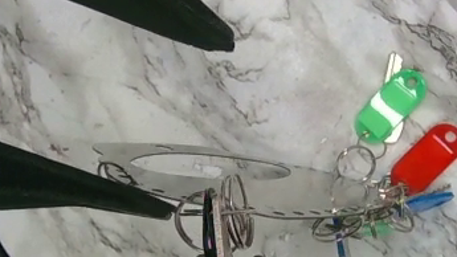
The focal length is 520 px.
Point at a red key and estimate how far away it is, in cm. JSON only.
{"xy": [439, 146], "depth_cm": 29.3}
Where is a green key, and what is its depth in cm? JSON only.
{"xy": [402, 96], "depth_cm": 29.5}
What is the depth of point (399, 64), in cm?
30.3
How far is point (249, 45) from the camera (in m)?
0.32
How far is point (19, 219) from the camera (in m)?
0.36
